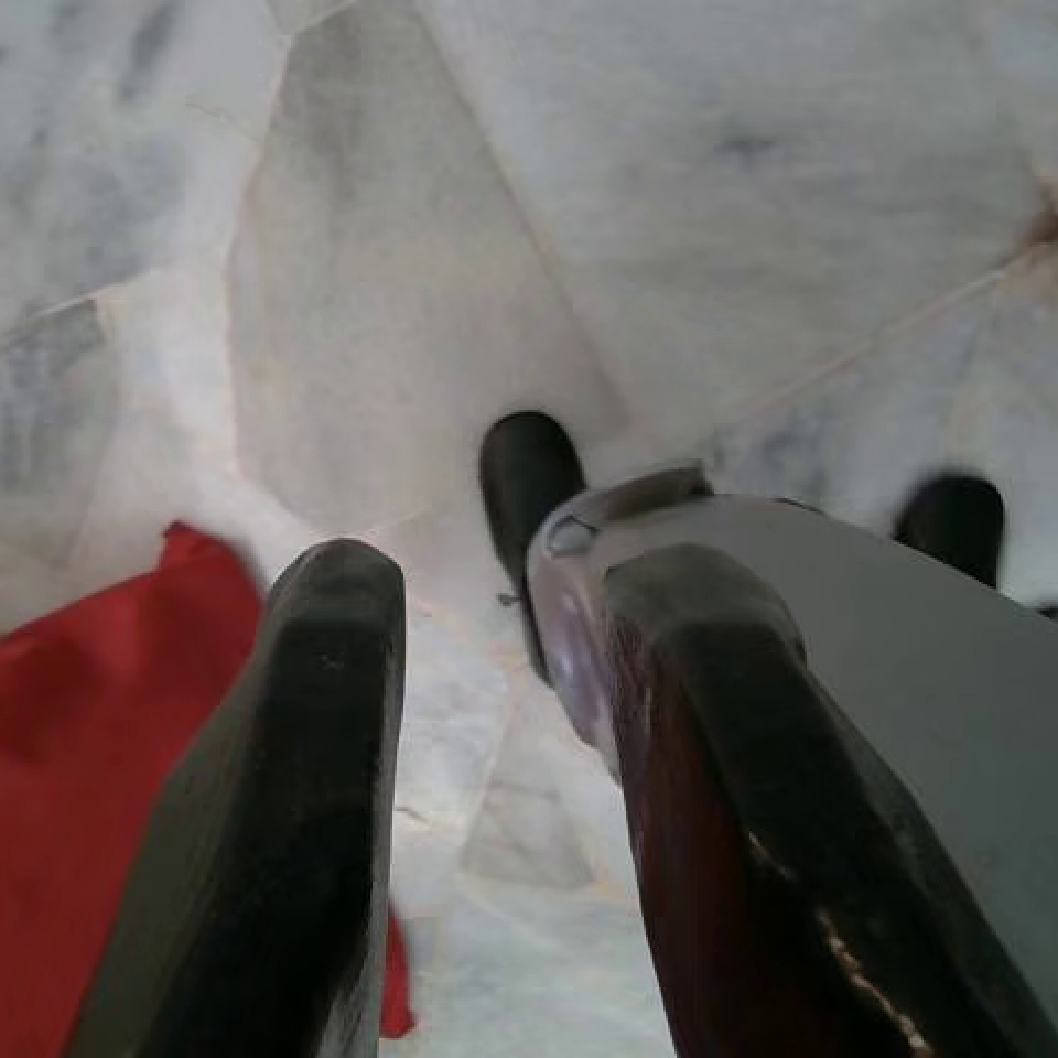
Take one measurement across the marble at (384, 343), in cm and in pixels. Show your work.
Actual size ≈ 28.2 cm
Endpoints: (274, 121), (457, 488)
Size in the image = sqrt((457 - 274)^2 + (488 - 121)^2) = 410 px
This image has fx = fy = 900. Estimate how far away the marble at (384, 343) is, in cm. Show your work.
Distance = focal length * actual size / size in the image = 900 * 28.2 / 410 = 61.9 cm
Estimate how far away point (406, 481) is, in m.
0.63
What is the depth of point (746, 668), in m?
0.07
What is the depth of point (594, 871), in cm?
65.6
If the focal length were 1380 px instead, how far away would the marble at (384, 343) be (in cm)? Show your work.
Distance = focal length * actual size / size in the image = 1380 * 28.2 / 410 = 94.9 cm
